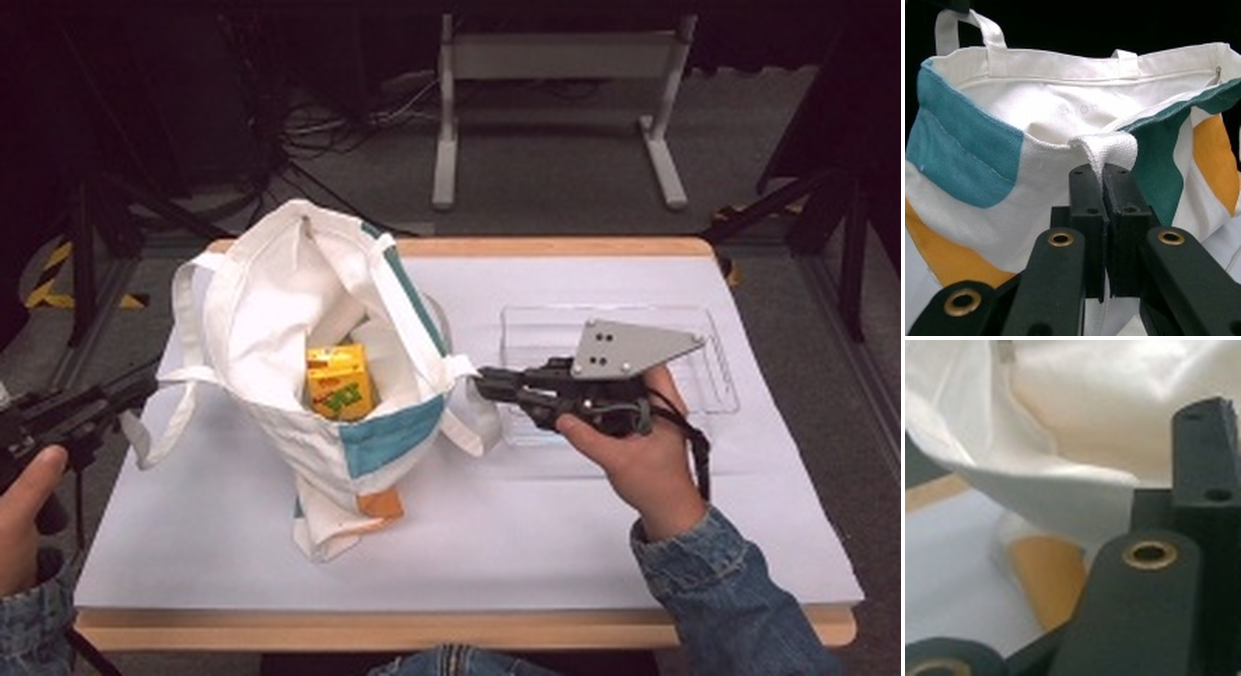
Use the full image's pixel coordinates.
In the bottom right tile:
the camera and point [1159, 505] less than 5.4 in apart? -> Yes.
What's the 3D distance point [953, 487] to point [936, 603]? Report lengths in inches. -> 5.8 in.
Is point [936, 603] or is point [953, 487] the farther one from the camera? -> Point [953, 487].
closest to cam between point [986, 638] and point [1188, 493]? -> Point [1188, 493].
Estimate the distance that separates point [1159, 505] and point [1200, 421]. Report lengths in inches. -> 0.8 in.
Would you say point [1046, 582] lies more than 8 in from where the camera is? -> Yes.
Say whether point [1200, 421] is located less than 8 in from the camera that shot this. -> Yes.
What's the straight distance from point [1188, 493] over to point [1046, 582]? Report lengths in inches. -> 12.9 in.
